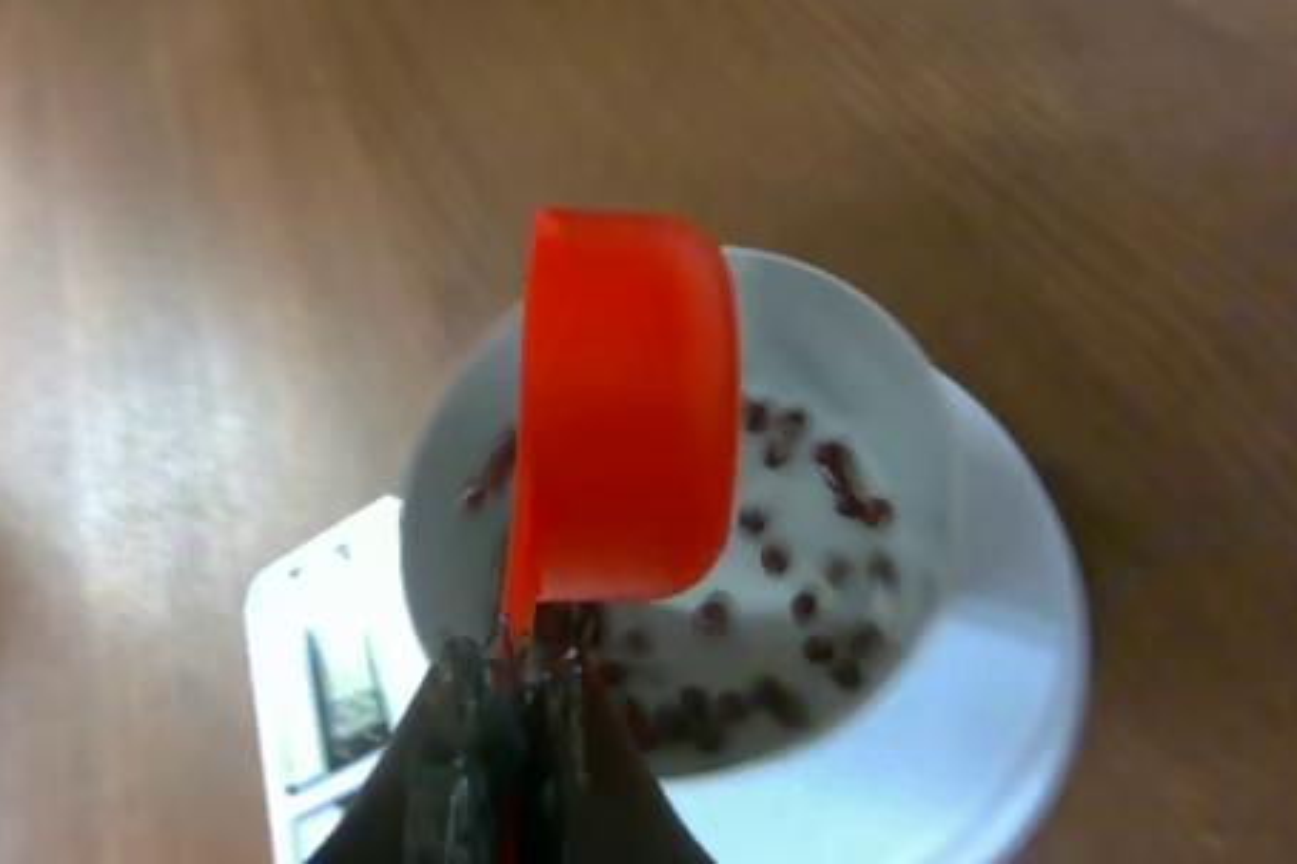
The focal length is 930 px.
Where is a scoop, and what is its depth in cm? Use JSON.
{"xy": [628, 412], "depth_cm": 9.6}
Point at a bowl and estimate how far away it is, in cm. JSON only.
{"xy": [742, 662], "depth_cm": 20.9}
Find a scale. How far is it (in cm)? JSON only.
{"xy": [925, 782], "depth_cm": 18.8}
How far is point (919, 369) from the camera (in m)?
0.184
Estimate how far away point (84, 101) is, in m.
0.568
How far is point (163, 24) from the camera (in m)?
0.583
